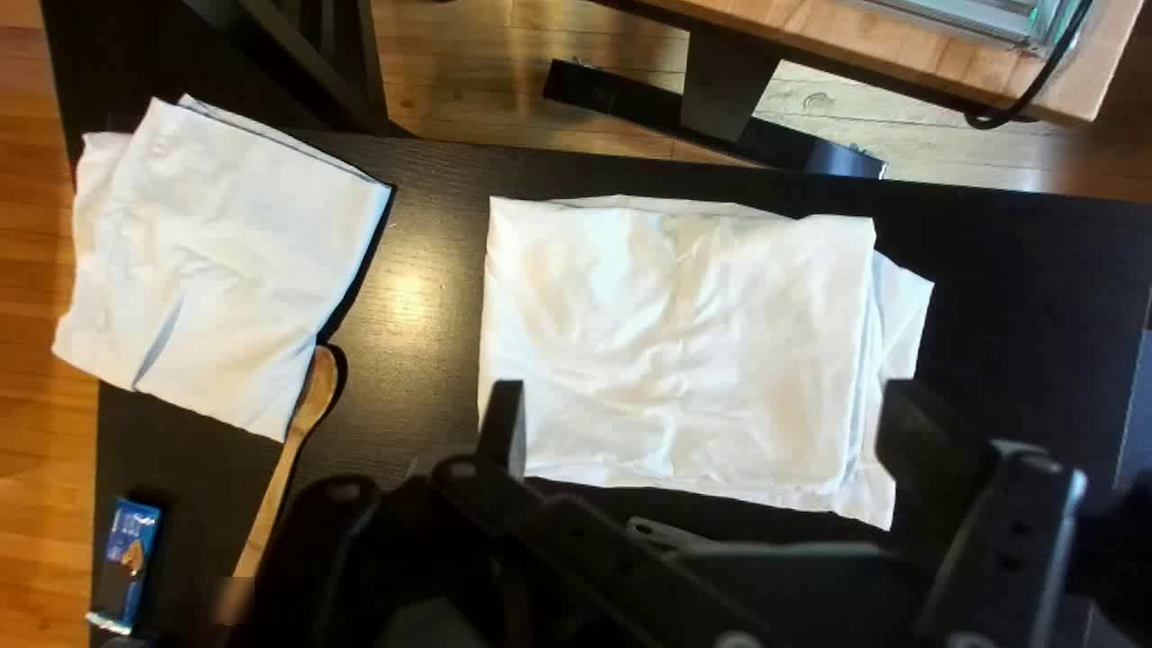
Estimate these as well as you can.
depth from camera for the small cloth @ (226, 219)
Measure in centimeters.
60.5 cm
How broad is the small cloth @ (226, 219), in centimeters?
26.3 cm
